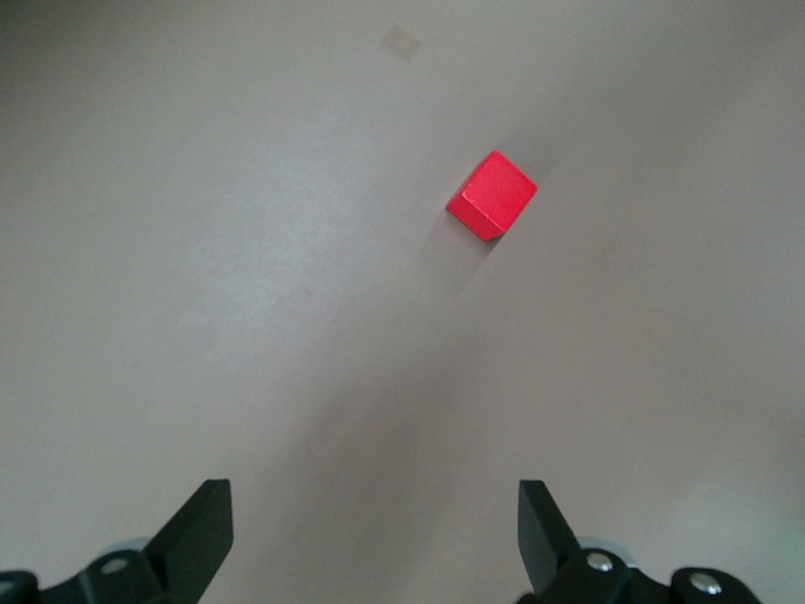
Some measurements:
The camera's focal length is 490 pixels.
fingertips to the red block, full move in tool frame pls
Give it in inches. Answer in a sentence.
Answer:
In the end effector's own frame, reaching the red block takes a move of 3.2 inches right, 5.3 inches up and 9.3 inches forward.
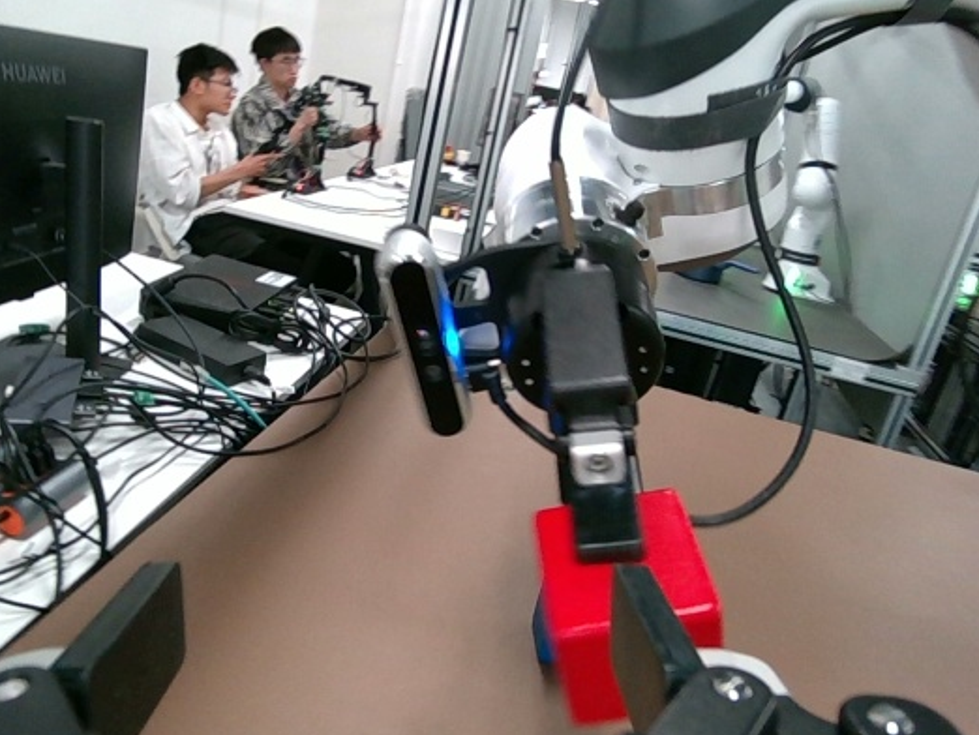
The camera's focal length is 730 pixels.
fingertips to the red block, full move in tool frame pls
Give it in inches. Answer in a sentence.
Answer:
In the end effector's own frame, reaching the red block takes a move of 2.7 inches right, 3.1 inches down and 5.1 inches forward.
